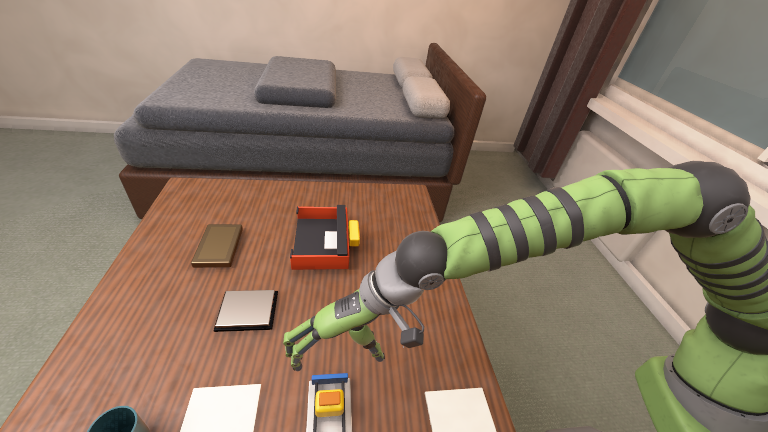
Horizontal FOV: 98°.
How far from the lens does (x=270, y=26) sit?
2.57 metres

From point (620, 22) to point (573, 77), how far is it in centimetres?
37.0

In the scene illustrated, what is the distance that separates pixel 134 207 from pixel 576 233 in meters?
2.38

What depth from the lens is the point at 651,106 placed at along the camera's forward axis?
2027 mm

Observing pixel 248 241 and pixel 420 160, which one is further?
pixel 420 160

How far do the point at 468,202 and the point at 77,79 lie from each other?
3.27 metres

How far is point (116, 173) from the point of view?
7.994 feet

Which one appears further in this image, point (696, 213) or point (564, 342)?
point (564, 342)

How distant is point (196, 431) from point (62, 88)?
3370 mm

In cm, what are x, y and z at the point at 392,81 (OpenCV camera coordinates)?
(6.4, -101.1, 250.7)

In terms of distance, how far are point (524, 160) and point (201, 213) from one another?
119.67 inches

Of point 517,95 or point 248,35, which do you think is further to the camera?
point 517,95

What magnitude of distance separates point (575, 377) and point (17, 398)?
2366 mm

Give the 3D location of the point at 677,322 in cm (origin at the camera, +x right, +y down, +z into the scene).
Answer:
(161.6, 58.6, 183.5)

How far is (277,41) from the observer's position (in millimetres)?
2644

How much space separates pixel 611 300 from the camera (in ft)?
6.63

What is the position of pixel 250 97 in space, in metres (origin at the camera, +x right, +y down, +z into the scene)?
(-0.792, -0.703, 1.978)

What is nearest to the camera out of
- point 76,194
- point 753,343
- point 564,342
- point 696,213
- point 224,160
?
point 696,213

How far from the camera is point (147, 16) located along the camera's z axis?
244.5 cm

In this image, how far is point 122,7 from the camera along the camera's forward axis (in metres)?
2.40

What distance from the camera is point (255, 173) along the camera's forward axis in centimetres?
202.4

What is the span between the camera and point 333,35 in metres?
2.66

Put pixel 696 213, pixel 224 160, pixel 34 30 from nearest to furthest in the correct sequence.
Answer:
1. pixel 696 213
2. pixel 224 160
3. pixel 34 30
